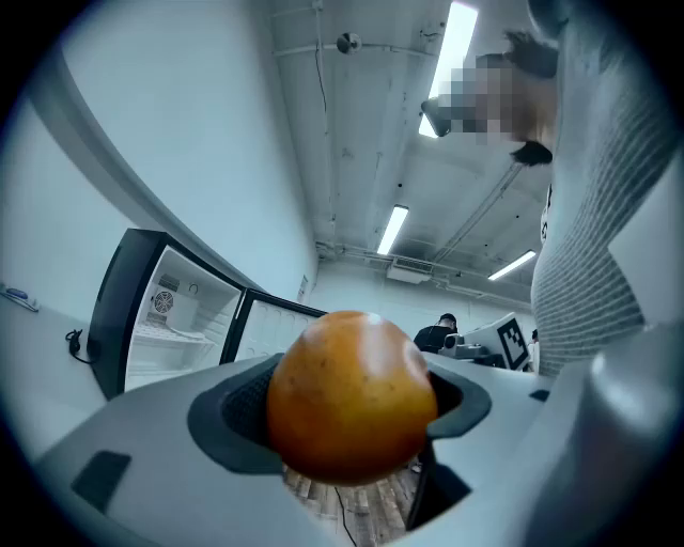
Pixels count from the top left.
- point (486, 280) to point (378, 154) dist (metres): 3.938
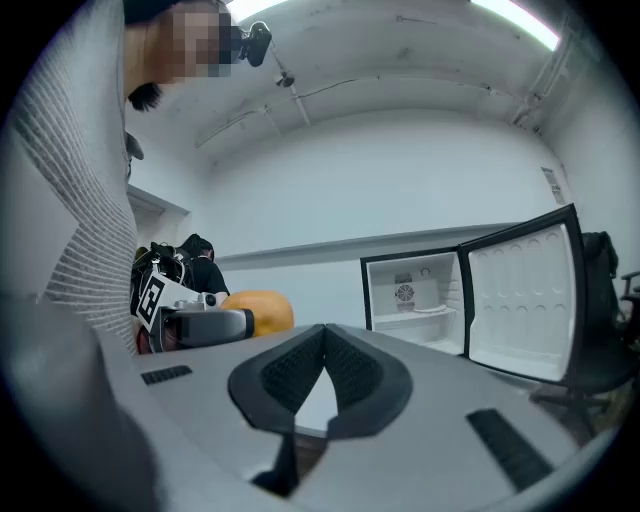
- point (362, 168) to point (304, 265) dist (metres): 1.102
